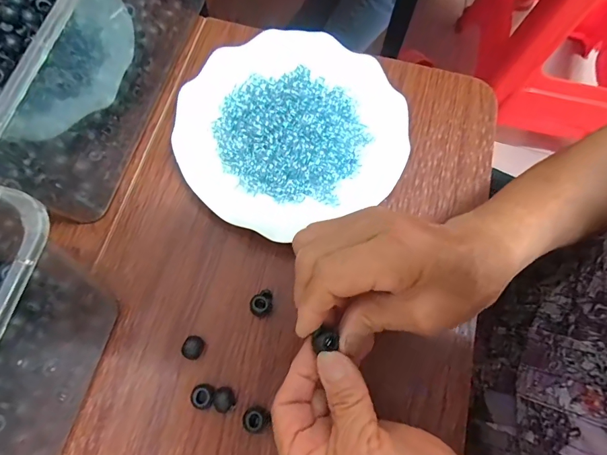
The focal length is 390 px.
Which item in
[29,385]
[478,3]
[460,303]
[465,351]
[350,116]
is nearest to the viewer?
[460,303]

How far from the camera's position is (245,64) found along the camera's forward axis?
1.109ft

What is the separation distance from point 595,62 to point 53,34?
1288mm

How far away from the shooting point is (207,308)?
0.286 metres

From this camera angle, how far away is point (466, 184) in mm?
327

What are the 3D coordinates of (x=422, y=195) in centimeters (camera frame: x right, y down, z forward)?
(9.9, -2.7, 32.4)

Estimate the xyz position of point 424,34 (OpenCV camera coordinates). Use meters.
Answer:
(0.352, -0.559, 1.131)

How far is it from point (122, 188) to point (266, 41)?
0.175 meters

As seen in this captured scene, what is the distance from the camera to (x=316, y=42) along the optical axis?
34.1cm

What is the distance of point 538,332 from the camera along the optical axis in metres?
0.289

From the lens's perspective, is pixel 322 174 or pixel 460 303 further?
pixel 322 174

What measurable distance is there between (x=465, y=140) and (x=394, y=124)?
0.074m

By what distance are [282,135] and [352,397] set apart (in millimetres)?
193

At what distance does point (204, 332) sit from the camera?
0.280 meters

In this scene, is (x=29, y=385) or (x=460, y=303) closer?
(x=460, y=303)

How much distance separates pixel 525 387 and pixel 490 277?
0.419ft

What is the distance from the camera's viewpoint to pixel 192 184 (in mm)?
297

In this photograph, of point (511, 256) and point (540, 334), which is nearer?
point (511, 256)

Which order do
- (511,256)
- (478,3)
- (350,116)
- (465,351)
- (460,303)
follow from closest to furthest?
(460,303), (511,256), (465,351), (350,116), (478,3)

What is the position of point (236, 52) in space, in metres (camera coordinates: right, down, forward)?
(-0.058, -0.150, 0.335)

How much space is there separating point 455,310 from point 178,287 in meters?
0.194

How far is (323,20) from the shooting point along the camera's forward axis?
2.514ft

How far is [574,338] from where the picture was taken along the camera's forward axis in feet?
0.807
